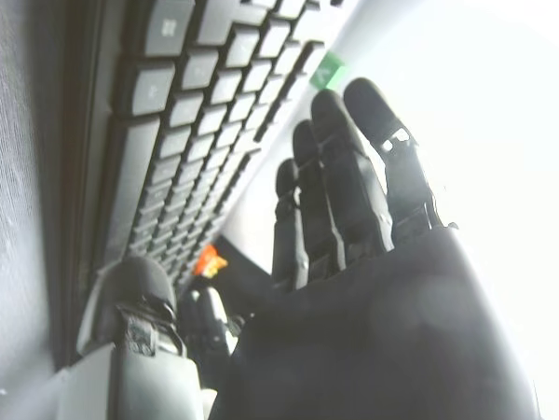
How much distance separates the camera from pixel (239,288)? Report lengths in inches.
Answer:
24.4 in
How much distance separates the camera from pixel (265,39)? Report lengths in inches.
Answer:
5.7 in
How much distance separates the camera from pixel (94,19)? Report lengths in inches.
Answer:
3.7 in
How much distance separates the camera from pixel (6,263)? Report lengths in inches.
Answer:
6.2 in
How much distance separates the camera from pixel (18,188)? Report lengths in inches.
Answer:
5.1 in
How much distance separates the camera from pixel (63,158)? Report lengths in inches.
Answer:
5.4 in
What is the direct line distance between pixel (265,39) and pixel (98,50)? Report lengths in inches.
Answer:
2.8 in
